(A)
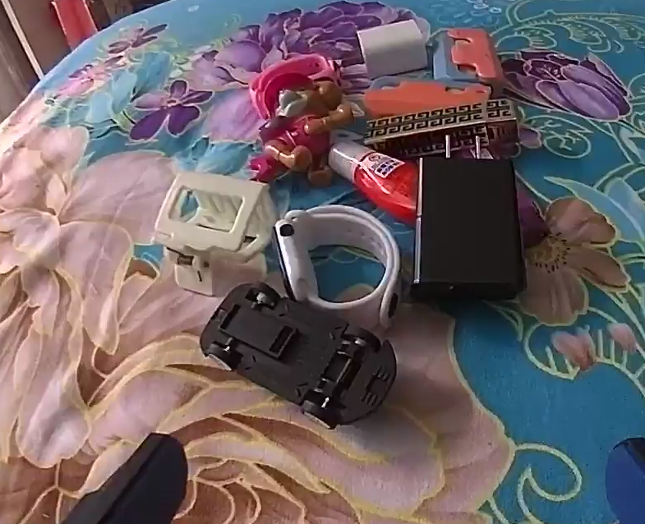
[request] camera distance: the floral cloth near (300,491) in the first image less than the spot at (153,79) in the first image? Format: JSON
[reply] {"estimate": true}
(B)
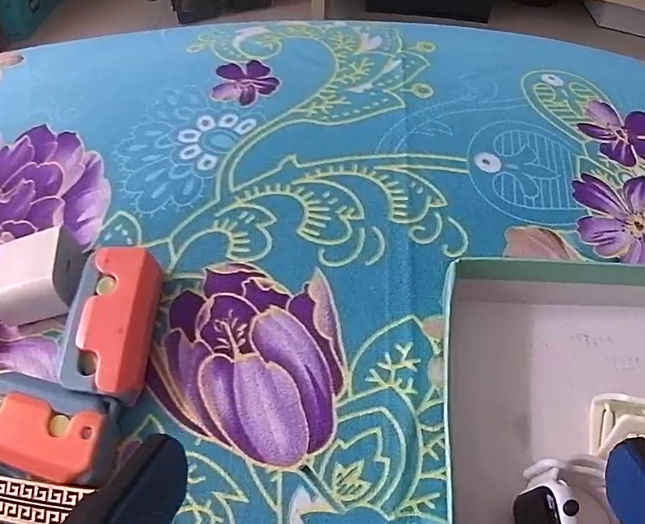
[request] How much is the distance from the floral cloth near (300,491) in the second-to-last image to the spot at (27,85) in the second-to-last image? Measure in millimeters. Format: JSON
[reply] {"estimate_mm": 1656}
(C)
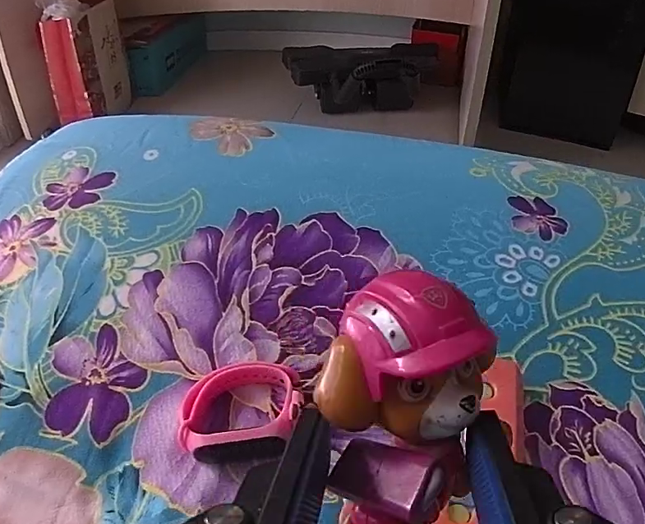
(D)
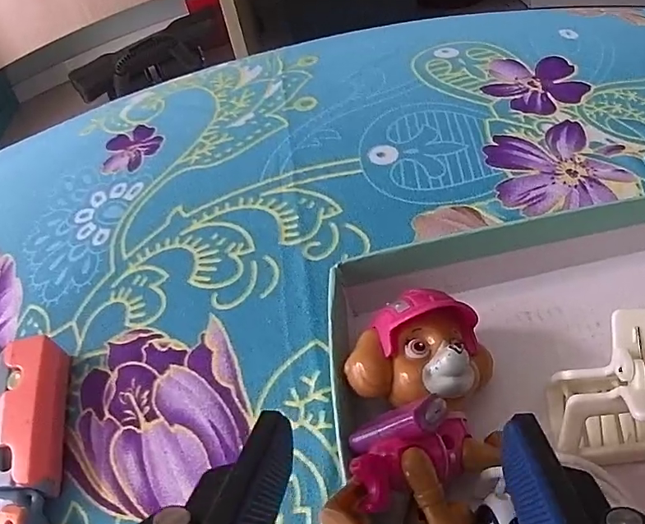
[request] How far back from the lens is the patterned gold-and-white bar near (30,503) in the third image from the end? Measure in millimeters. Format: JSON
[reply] {"estimate_mm": 162}
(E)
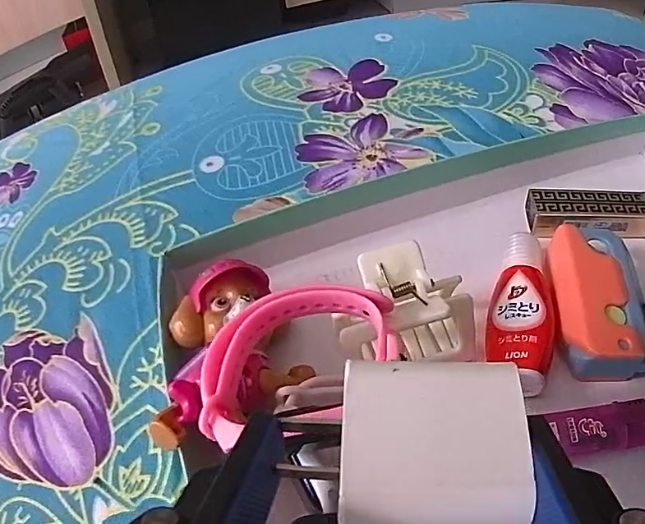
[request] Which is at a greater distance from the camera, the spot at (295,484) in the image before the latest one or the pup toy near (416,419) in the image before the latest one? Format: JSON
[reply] {"estimate": "spot at (295,484) in the image before the latest one"}
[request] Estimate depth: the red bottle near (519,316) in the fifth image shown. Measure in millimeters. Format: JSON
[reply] {"estimate_mm": 184}
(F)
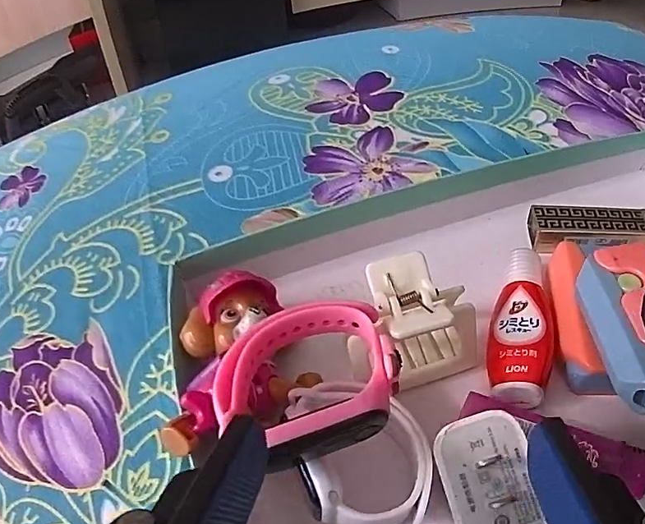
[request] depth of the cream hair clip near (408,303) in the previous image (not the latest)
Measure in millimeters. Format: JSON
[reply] {"estimate_mm": 167}
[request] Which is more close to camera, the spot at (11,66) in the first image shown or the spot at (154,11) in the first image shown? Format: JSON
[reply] {"estimate": "spot at (154,11) in the first image shown"}
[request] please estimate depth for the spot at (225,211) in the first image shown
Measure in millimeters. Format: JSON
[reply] {"estimate_mm": 236}
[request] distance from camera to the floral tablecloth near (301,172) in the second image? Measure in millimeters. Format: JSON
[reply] {"estimate_mm": 267}
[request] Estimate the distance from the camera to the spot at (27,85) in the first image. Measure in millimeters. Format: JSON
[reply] {"estimate_mm": 1351}
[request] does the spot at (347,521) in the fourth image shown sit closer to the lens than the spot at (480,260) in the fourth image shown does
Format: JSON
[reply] {"estimate": true}
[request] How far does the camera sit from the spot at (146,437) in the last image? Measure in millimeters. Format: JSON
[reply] {"estimate_mm": 201}
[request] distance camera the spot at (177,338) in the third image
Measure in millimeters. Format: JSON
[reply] {"estimate_mm": 286}
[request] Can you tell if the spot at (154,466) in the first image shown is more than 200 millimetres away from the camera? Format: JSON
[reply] {"estimate": false}
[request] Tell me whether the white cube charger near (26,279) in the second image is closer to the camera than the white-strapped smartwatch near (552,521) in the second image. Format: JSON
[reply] {"estimate": false}
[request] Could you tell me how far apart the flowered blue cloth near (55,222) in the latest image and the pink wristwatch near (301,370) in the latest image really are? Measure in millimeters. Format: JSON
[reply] {"estimate_mm": 197}
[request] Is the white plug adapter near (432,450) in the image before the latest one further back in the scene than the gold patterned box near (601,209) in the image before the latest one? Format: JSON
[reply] {"estimate": false}
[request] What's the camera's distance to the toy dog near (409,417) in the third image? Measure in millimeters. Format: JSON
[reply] {"estimate_mm": 102}
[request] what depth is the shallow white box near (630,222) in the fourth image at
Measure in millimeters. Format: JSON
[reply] {"estimate_mm": 175}
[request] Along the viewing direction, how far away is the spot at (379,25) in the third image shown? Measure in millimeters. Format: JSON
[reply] {"estimate_mm": 1452}
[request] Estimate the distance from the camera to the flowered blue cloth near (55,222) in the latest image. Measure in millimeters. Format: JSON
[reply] {"estimate_mm": 293}
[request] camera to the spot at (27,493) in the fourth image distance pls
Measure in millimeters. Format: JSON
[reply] {"estimate_mm": 165}
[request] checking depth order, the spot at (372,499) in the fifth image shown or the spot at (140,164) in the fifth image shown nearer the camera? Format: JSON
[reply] {"estimate": "spot at (372,499) in the fifth image shown"}
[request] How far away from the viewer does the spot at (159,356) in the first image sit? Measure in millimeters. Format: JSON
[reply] {"estimate_mm": 211}
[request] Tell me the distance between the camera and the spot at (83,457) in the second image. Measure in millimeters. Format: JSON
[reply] {"estimate_mm": 170}
